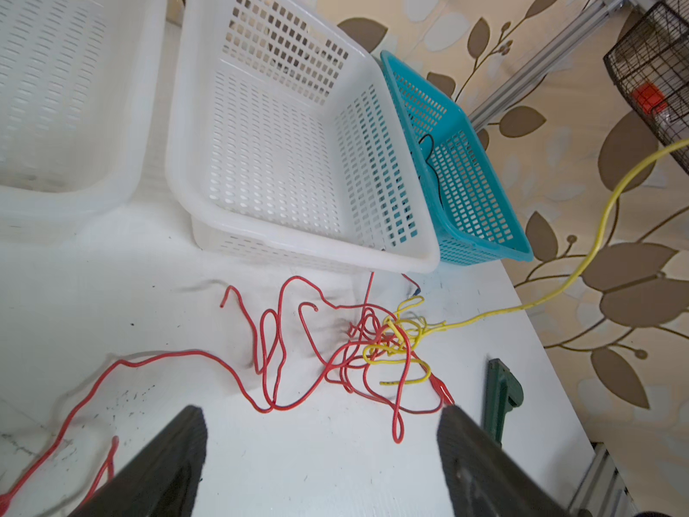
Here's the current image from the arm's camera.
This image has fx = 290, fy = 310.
[request] In this picture, how far from the camera is pixel x=627, y=266?
A: 60 centimeters
B: 84 centimeters
C: 118 centimeters
[reply] A
[request] Which of pixel x=572, y=20 and pixel x=225, y=113 is the camera farther from?
A: pixel x=225, y=113
B: pixel x=572, y=20
[reply] B
[request] How far into the scene is pixel x=190, y=83, counting from the camera?
A: 31 centimeters
B: 19 centimeters
C: 49 centimeters
D: 12 centimeters
[reply] B
[request] Find the distance between pixel x=133, y=229 and the camera.
A: 13 centimeters
B: 23 centimeters
C: 40 centimeters
D: 69 centimeters
[reply] B
[request] Could you work out the distance between pixel x=133, y=229 and pixel x=526, y=436?
A: 58 centimeters
B: 36 centimeters
[reply] A
[request] Along the viewing direction, how far away is pixel x=393, y=319?
A: 62 centimeters
B: 14 centimeters
C: 23 centimeters
D: 38 centimeters
[reply] D
[request] depth from camera for pixel x=526, y=436
A: 46 centimeters
B: 29 centimeters
[reply] A
